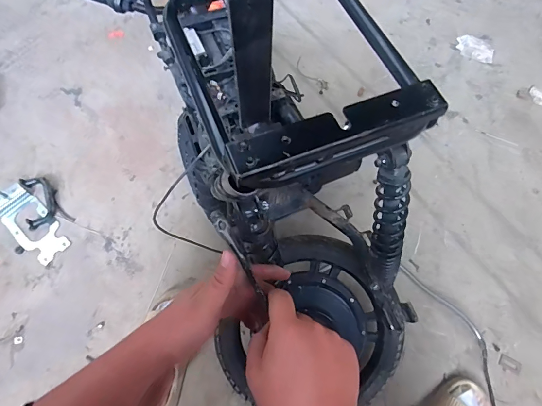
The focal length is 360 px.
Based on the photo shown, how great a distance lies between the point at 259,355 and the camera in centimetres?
32.7

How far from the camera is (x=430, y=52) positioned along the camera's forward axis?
115.1 centimetres

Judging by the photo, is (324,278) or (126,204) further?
(126,204)

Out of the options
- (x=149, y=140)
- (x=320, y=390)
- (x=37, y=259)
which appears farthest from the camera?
(x=149, y=140)

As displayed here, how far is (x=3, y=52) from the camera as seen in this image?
1.343 m

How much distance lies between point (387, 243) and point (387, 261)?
1.61 inches

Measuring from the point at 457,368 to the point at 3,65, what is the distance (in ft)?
5.372

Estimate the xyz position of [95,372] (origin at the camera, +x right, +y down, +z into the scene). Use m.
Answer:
(-0.156, 0.152, 0.343)

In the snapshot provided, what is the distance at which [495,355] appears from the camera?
2.557 ft

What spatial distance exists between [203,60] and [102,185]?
48.6cm

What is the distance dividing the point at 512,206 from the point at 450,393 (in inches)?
19.26

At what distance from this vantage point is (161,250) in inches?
38.41

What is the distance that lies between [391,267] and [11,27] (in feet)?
5.091

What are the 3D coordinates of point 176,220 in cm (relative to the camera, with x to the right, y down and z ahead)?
(-25.3, 4.7, 102.1)

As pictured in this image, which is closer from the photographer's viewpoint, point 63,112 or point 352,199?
point 352,199

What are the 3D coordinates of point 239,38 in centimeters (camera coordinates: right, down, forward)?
(-4.1, -22.1, 49.7)

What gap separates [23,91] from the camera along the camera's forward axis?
1.253 metres

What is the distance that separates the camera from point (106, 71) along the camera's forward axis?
125.6 cm

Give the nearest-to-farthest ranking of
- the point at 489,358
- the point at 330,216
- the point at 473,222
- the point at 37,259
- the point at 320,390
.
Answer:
the point at 320,390
the point at 330,216
the point at 489,358
the point at 473,222
the point at 37,259

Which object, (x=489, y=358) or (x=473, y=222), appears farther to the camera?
(x=473, y=222)

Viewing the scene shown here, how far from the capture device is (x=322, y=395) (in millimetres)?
289

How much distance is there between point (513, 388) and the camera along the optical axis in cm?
74.9

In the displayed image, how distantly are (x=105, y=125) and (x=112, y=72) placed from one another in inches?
8.00
